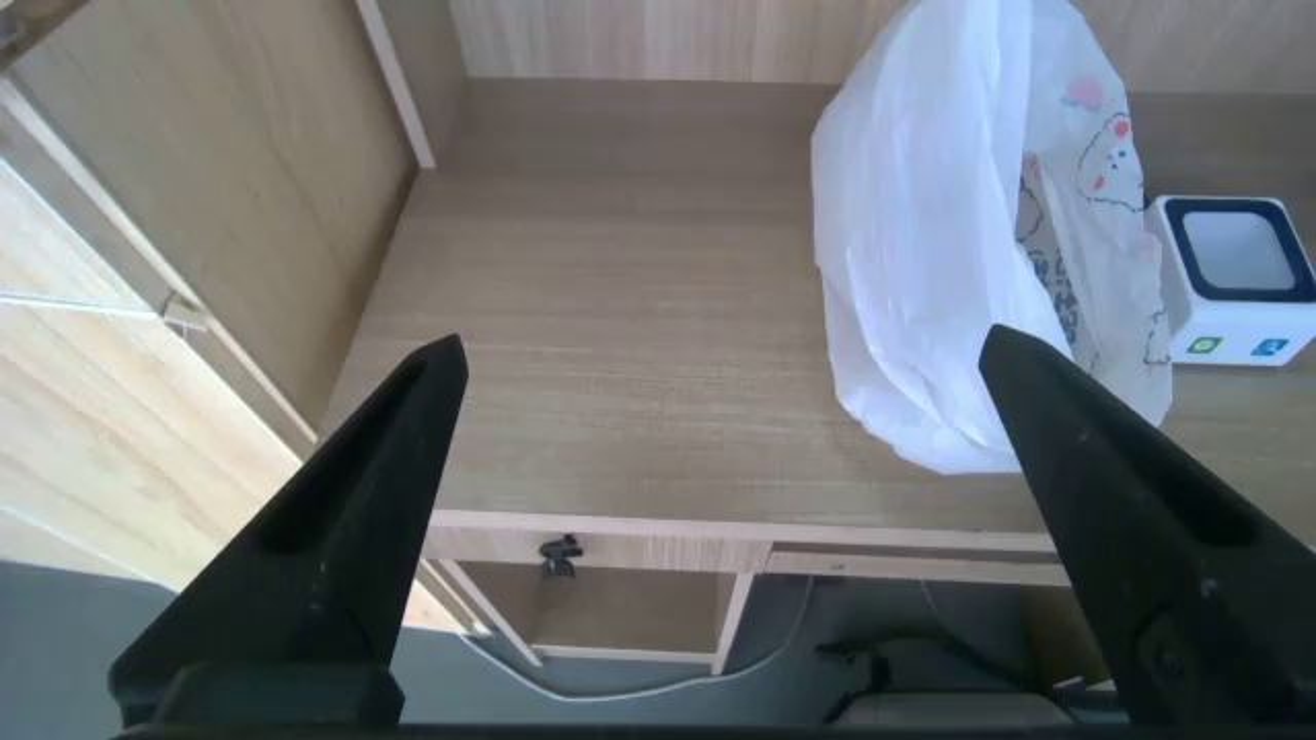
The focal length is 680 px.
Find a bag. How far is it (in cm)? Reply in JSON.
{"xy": [957, 227], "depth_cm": 35.3}
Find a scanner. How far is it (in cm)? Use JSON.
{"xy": [1234, 278], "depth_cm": 44.6}
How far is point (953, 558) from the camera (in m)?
0.48
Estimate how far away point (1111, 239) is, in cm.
45.2
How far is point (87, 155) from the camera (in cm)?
29.9
